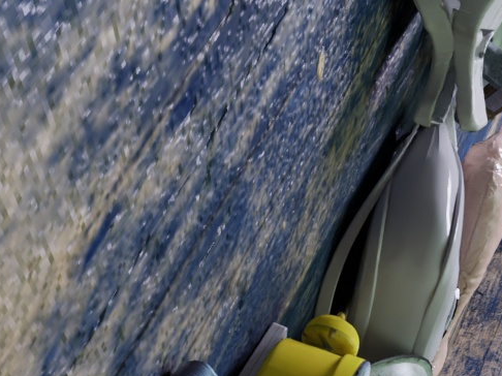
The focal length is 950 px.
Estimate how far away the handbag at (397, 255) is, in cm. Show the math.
Endpoints: (455, 126), (364, 356)
Physical size ≈ 19.6 cm
Size in the image = √((455 − 364)² + (356 − 126)²) = 247 px
Distance = focal length × physical size / size in the image = 950 × 19.6 / 247 = 75.4 cm
